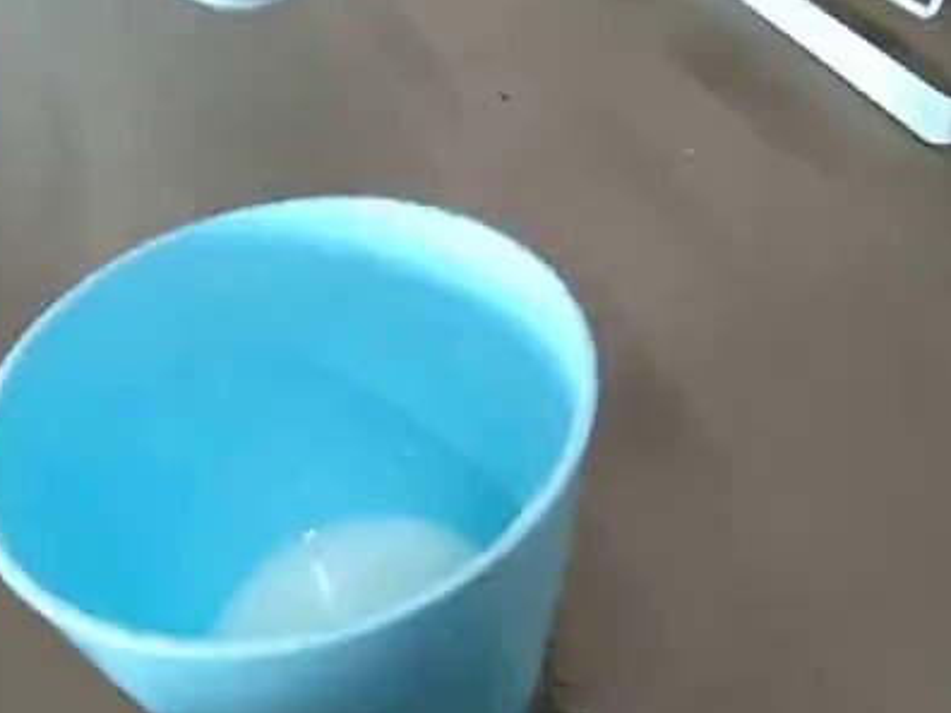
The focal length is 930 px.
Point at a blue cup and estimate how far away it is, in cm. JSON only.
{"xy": [296, 490], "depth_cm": 16.6}
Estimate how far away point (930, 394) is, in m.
0.212
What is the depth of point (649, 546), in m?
0.192
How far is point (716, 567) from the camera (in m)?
0.187
